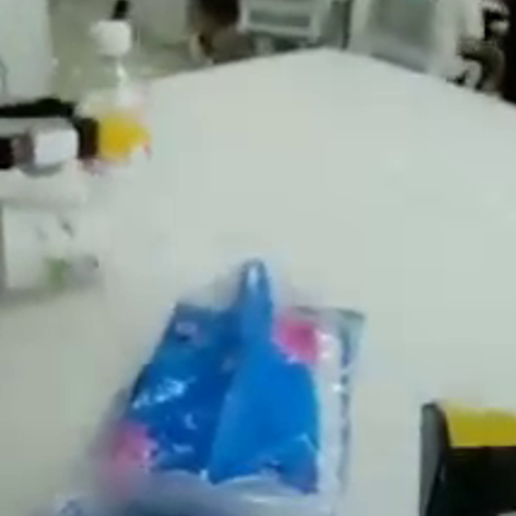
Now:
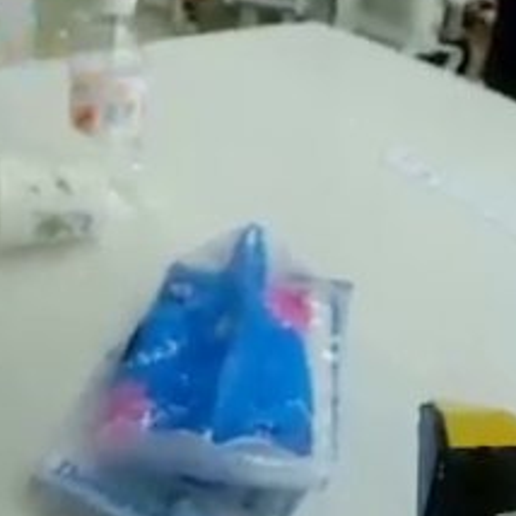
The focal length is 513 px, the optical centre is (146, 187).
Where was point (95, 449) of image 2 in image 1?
[98, 491]
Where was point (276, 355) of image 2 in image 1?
[281, 390]
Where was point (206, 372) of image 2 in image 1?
[209, 410]
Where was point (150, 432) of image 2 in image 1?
[152, 473]
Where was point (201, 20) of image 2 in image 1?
[216, 53]
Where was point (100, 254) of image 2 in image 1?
[105, 296]
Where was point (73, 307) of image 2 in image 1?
[80, 349]
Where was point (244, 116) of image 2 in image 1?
[255, 149]
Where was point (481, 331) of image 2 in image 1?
[500, 352]
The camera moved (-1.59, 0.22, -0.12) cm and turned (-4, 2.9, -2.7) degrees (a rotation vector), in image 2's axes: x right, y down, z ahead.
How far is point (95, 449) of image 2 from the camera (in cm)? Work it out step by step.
Same point in image 1: (98, 491)
Lens distortion: too large to triangulate
Depth by eye ≈ 22.7 cm
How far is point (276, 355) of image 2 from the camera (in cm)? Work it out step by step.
Same point in image 1: (281, 390)
Lens distortion: too large to triangulate
Depth by eye ≈ 23.3 cm
